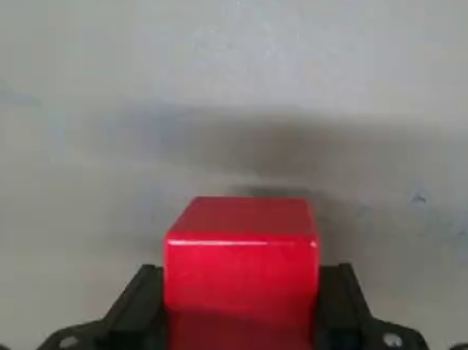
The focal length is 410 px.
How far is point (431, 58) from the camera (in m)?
0.218
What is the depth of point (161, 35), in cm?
22.2
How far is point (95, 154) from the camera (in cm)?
23.1
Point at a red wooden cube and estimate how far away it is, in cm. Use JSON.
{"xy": [240, 282], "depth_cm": 12.1}
